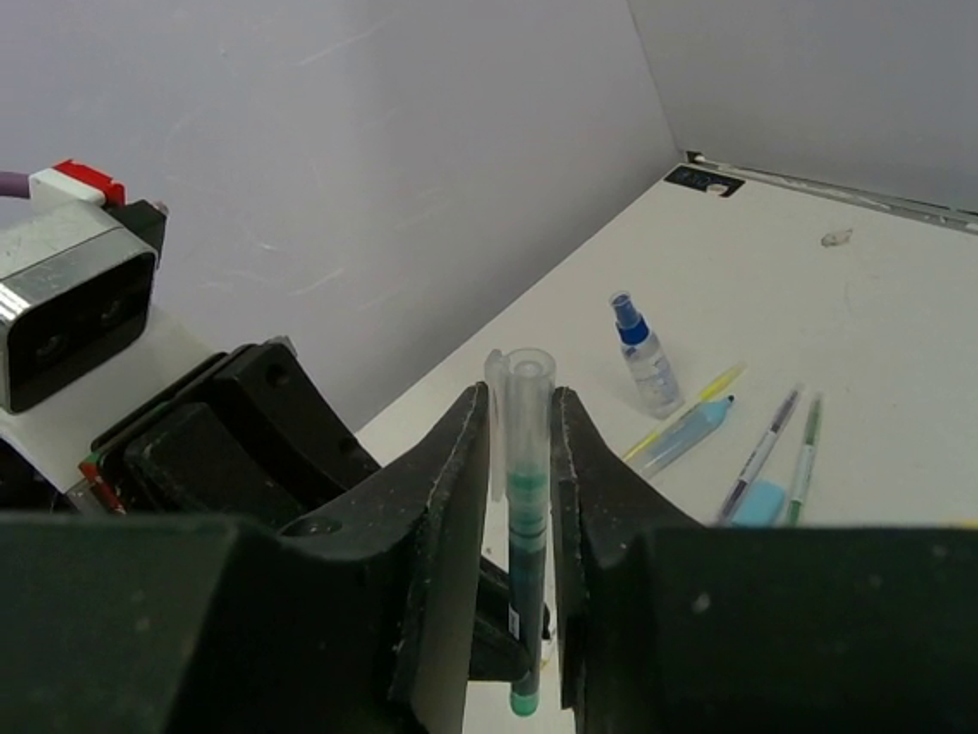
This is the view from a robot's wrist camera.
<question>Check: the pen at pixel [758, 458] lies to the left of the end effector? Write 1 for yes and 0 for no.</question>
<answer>0</answer>
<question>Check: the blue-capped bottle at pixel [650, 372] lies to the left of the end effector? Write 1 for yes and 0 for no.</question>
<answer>0</answer>
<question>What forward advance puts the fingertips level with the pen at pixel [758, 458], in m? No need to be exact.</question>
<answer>0.17 m.</answer>
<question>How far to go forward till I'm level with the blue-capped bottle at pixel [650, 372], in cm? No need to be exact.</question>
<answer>24 cm.</answer>
